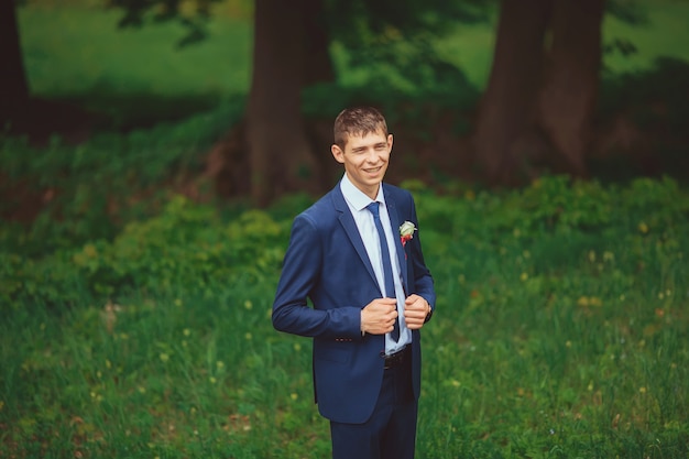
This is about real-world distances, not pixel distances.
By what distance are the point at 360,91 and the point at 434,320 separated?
6.05 metres

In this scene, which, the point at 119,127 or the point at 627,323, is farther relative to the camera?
the point at 119,127

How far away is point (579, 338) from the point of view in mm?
6129

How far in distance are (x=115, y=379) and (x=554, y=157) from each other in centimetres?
661

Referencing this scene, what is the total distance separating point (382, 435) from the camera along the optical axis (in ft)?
11.7

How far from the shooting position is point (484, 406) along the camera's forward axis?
5.44 meters

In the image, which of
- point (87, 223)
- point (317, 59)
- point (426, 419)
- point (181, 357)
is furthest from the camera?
point (317, 59)

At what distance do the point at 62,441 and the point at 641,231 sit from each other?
5.66 meters

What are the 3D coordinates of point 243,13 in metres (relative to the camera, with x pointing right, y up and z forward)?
(-3.48, 7.46, 28.64)

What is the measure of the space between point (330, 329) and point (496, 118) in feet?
26.8

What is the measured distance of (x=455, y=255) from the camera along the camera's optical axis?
26.6ft

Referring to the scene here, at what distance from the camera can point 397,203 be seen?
357 cm

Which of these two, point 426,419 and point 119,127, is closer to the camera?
point 426,419

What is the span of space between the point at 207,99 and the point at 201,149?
18.8ft

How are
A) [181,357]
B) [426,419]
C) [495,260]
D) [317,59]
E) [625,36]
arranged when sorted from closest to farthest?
[426,419]
[181,357]
[495,260]
[317,59]
[625,36]

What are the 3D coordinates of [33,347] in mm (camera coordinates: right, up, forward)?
(-2481, -940, 6605)

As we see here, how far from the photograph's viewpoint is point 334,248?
3367 millimetres

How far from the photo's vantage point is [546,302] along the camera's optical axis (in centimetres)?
697

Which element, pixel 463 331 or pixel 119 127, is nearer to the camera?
pixel 463 331

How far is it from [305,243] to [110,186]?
28.3 ft

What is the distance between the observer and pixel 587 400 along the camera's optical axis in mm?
5449

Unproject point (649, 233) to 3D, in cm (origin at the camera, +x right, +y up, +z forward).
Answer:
(295, -4, 800)

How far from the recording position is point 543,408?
17.4 ft
